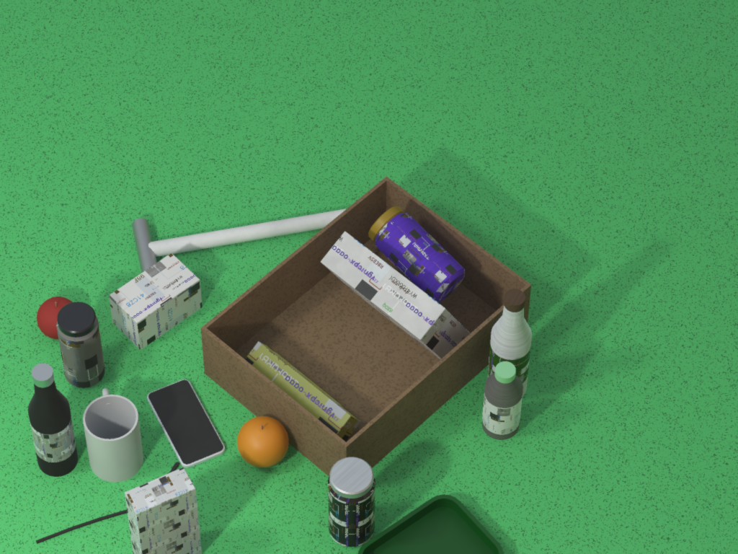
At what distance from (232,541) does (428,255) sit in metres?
0.521

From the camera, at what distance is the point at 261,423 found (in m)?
3.627

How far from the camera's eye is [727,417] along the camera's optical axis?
12.211ft

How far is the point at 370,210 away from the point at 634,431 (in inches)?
21.18

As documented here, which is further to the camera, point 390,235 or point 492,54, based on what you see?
point 492,54

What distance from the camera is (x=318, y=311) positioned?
150.72 inches

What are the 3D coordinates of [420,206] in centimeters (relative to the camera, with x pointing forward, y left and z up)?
(380.6, -7.9, 10.8)

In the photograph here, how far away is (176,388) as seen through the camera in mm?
3736

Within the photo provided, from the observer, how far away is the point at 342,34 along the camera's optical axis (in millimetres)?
4173

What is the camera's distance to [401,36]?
13.684 feet

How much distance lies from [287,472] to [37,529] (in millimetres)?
376

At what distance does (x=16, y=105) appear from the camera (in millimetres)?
4075

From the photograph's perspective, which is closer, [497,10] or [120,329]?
[120,329]

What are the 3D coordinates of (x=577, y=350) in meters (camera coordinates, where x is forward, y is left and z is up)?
(3.792, -0.320, -0.113)

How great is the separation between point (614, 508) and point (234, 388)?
59.4cm

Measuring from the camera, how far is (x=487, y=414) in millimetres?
3659
